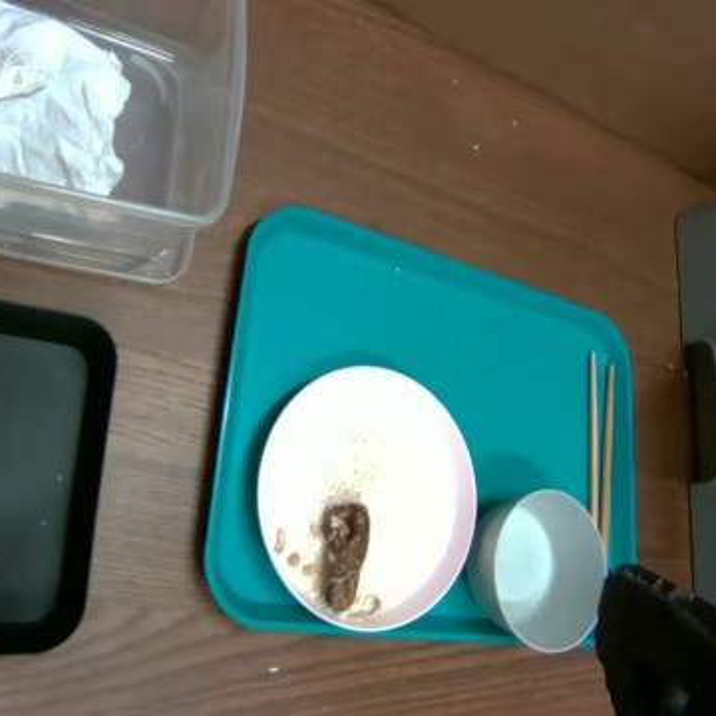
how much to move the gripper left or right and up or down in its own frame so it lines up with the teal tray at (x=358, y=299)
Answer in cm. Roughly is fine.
5 cm right, then 11 cm down
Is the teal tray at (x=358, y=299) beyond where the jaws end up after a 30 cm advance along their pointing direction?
yes
